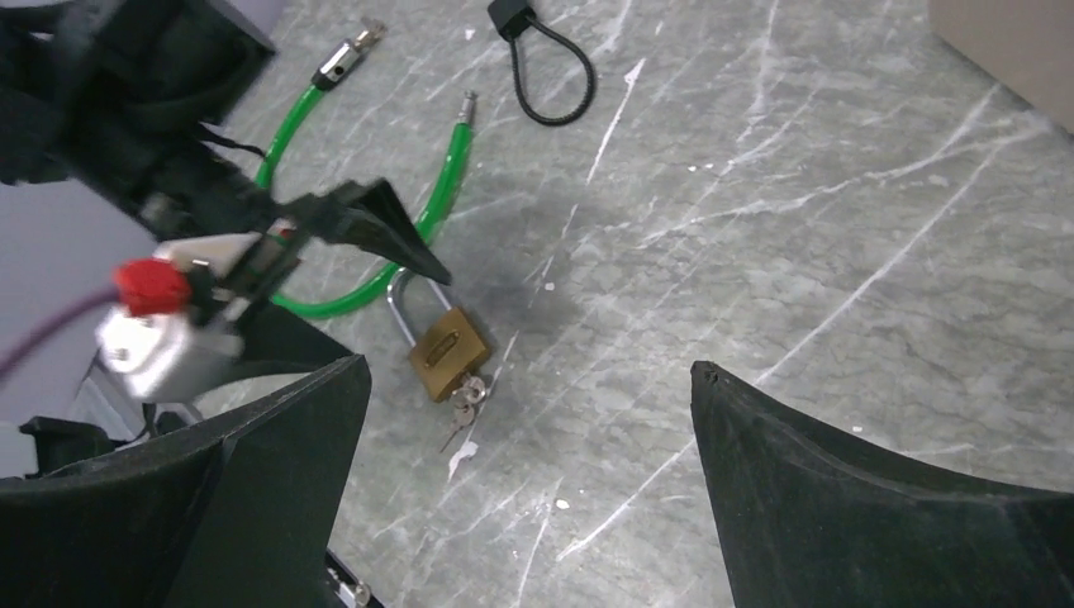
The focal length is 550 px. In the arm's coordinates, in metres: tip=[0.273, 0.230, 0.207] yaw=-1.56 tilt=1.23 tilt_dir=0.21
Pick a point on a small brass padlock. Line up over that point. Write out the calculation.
Small brass padlock: at (448, 351)
Going straight down, the gripper lands at: (708, 425)
Offset right in the image ~ -0.173 m
Offset up in the image ~ 0.058 m
Image right, in the arm's axes = (cos(yaw), sin(yaw)) = (cos(-1.56), sin(-1.56)) = (0.011, -1.000)
Image up, in the arm's axes = (-sin(yaw), cos(yaw)) = (1.000, 0.011)
Move = offset right * image right + offset up * image up = -0.173 * (0.011, -1.000) + 0.058 * (1.000, 0.011) = (0.056, 0.174) m
Target = tip + move = (0.273, 0.230) + (0.056, 0.174) = (0.329, 0.404) m
Distance to move = sqrt(0.056**2 + 0.174**2) = 0.183 m
Lined up to begin with (within 0.02 m)? 0.183 >= 0.02, so no
